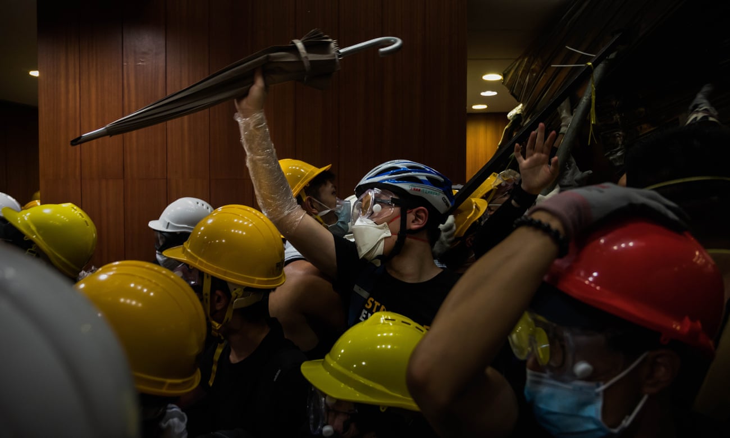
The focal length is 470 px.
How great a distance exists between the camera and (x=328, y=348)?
2.42 m

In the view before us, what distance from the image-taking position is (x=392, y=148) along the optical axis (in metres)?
5.06

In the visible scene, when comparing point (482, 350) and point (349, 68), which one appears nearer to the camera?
point (482, 350)

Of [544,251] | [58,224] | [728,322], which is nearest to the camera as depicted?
[544,251]

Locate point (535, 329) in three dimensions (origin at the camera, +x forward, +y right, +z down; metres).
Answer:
(1.08, 0.39, 0.25)

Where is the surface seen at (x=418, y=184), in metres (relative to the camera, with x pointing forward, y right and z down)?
(2.17, 0.25, -0.16)

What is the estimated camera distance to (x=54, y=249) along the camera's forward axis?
292cm

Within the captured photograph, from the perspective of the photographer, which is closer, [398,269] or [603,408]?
[603,408]

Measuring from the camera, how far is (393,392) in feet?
4.74

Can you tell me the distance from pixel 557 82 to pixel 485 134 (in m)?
6.11

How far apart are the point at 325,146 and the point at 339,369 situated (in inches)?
148

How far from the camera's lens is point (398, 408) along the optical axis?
147cm

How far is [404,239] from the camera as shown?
2104 mm

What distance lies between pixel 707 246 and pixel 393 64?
4103mm

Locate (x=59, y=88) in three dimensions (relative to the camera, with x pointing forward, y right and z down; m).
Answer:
(5.04, -3.25, -1.39)

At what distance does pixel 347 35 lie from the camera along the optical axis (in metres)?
5.00

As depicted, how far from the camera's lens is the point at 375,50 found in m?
5.12

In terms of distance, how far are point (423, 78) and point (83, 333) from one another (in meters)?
4.86

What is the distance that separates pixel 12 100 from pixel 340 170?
8787 mm

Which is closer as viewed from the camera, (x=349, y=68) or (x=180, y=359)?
(x=180, y=359)

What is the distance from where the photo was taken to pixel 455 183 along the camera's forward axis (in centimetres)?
498

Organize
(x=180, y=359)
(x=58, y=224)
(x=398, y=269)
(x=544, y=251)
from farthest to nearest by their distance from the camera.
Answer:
(x=58, y=224)
(x=398, y=269)
(x=180, y=359)
(x=544, y=251)

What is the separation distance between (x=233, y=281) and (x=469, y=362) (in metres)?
1.41
